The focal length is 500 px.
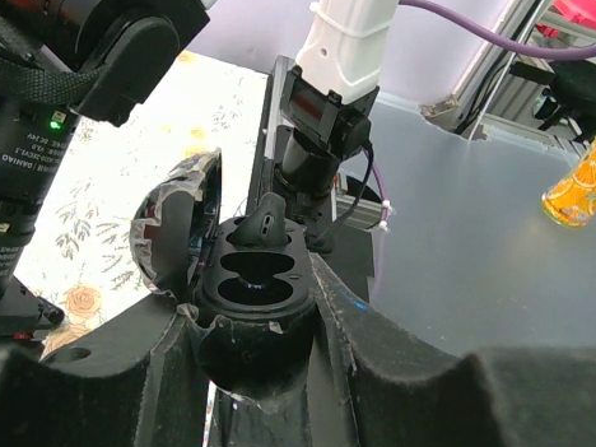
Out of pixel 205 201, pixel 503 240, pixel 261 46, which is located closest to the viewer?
pixel 205 201

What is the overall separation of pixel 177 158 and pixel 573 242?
517mm

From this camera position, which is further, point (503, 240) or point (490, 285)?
point (503, 240)

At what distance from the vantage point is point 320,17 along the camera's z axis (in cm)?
40.6

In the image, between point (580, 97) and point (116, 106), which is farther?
point (580, 97)

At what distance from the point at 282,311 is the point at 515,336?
1.594ft

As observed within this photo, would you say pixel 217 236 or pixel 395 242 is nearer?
pixel 217 236

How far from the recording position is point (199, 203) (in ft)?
0.310

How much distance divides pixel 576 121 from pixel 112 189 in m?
1.942

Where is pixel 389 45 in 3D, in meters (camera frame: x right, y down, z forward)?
(0.136, -0.268, 0.750)

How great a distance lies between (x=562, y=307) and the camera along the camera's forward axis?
0.574 meters

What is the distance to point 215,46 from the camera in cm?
74.7

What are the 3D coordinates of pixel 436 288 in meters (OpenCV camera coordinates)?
(0.141, 0.066, 0.528)

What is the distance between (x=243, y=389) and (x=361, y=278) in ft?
1.350

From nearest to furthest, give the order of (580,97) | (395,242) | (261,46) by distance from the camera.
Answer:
1. (395,242)
2. (261,46)
3. (580,97)

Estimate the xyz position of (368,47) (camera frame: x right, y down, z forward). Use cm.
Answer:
(5.9, -14.7, 41.5)

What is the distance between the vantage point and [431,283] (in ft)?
1.743

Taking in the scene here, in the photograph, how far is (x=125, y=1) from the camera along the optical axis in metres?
0.197

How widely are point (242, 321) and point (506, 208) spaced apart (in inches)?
25.93

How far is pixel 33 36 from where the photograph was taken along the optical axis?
0.695ft

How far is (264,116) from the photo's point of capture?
647mm

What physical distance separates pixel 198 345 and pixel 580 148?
38.96 inches

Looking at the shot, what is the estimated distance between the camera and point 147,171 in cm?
50.4
